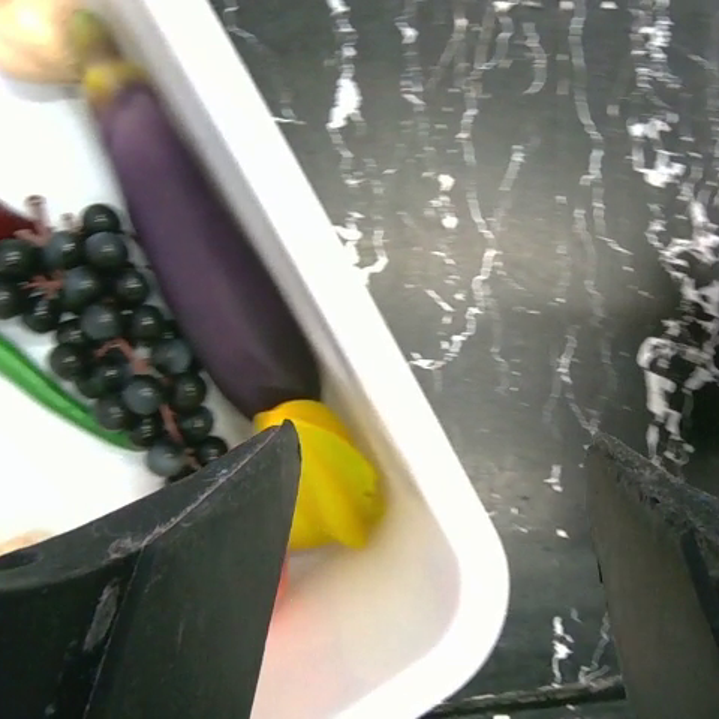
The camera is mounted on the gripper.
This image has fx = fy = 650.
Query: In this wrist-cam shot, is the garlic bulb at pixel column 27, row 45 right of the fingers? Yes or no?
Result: No
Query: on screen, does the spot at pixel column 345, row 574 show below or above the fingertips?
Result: Below.
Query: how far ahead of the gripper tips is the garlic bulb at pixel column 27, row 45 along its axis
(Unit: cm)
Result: 19.9 cm forward.
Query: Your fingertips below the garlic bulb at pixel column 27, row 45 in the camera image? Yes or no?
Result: Yes.
